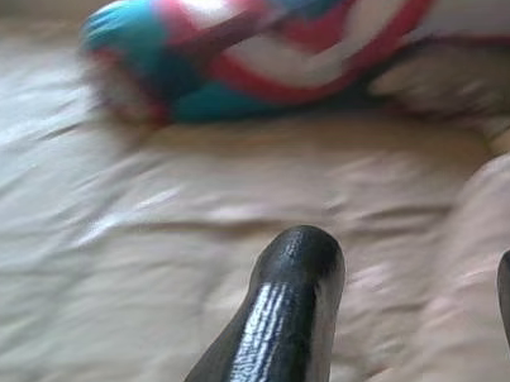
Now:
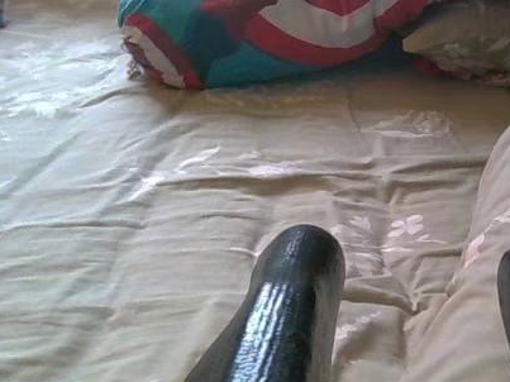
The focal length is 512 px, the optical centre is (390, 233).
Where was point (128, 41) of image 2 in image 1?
[90, 74]
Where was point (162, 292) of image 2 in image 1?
[102, 351]
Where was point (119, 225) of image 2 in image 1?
[62, 274]
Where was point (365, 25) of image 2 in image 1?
[334, 65]
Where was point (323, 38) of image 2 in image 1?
[291, 77]
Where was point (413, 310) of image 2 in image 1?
[369, 372]
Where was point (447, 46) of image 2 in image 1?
[417, 88]
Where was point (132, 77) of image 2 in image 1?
[93, 111]
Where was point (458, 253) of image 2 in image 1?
[422, 307]
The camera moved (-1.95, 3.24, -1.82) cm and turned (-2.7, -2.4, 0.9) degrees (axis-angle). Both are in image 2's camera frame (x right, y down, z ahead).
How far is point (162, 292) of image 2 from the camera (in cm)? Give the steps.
Match in image 1: (102, 351)
Lens distortion: small
With the camera's turn undone = (102, 351) rotated by (2.7, 2.4, -0.9) degrees = (134, 328)
Shift in y = 328 − 292 = 36 px
Pixels from centre = 328 − 233 = 95 px
Depth = (focal length × move down − pixels from centre × move ahead) / shift = (512 × 3.24 − 95 × (-1.82)) / 36 = (1658.88 − (-172.9)) / 36 = 1831.78 / 36 = 50.9 cm
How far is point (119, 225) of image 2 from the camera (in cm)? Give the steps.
Match in image 1: (62, 274)
Lens distortion: small
With the camera's turn undone = (62, 274) rotated by (2.7, 2.4, -0.9) degrees = (93, 254)
Shift in y = 254 − 225 = 29 px
Pixels from centre = 254 − 233 = 21 px
Depth = (focal length × move down − pixels from centre × move ahead) / shift = (512 × 3.24 − 21 × (-1.82)) / 29 = (1658.88 − (-38.22)) / 29 = 1697.1 / 29 = 58.5 cm
